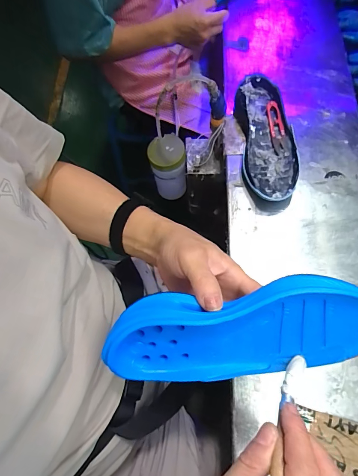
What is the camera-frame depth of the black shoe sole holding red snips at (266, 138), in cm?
53.8
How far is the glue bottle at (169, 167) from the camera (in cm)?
68.4
